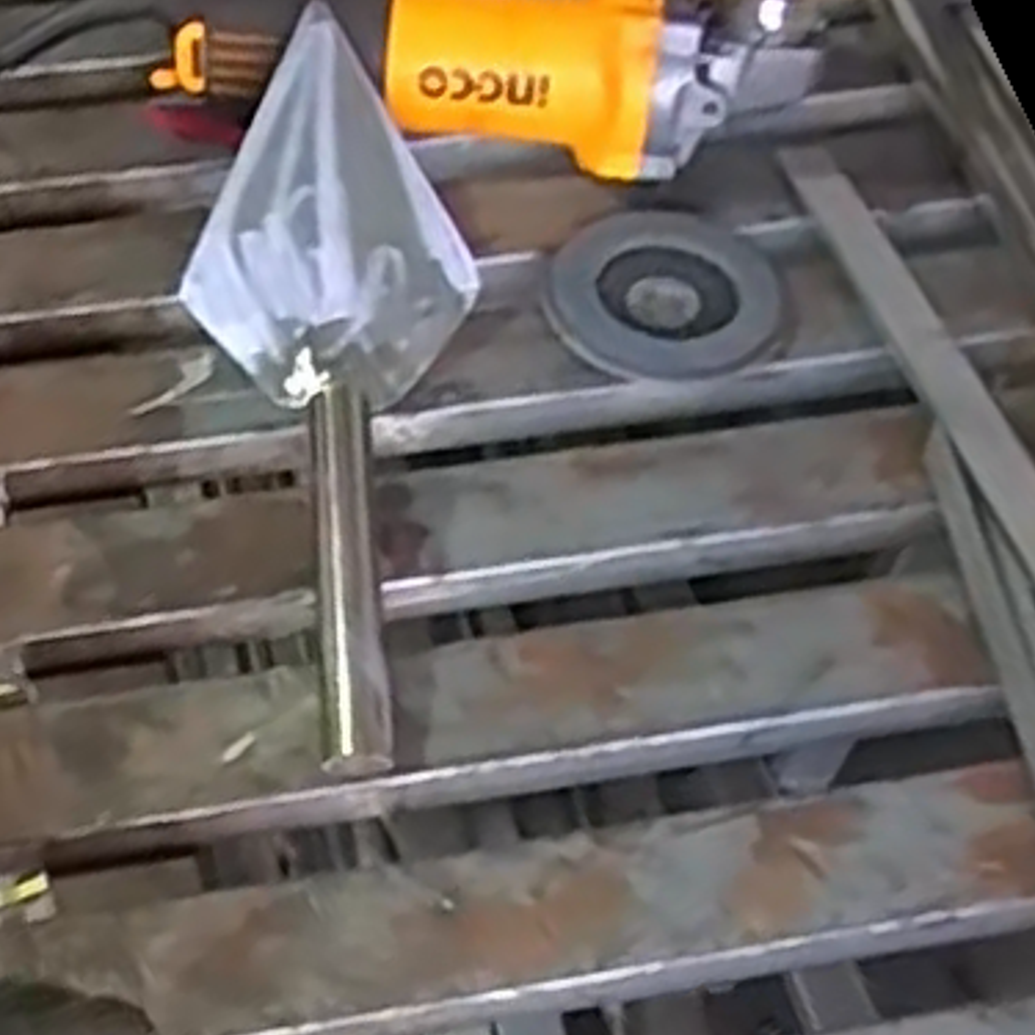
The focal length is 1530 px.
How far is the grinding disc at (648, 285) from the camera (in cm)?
60.3
